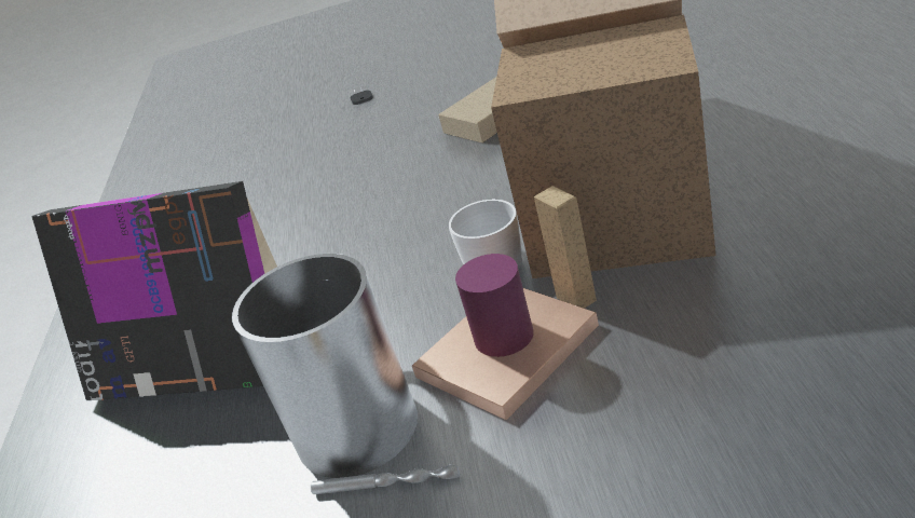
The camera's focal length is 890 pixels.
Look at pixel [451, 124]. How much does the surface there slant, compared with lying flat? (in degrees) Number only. 90
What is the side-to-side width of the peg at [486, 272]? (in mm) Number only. 37
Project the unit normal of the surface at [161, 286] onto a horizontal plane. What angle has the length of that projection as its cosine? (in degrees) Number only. 21
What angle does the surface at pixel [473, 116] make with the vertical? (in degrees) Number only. 89
